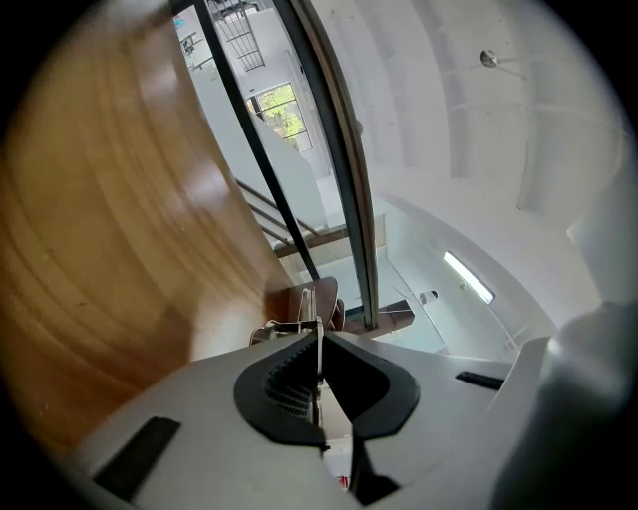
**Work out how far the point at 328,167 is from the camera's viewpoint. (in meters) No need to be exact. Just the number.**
6.44

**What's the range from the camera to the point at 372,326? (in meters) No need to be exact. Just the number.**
0.91

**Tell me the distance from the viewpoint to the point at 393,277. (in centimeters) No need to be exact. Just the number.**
347

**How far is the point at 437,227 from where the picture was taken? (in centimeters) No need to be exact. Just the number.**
153

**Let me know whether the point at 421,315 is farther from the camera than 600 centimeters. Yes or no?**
No.

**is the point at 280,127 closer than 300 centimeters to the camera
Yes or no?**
No.

